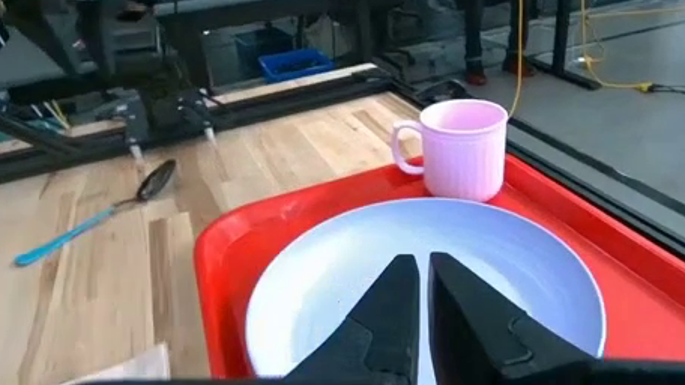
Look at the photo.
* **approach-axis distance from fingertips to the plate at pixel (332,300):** 24.5 centimetres.
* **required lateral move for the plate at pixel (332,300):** Left.
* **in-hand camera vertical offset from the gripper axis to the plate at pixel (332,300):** Down: 17.0 centimetres.
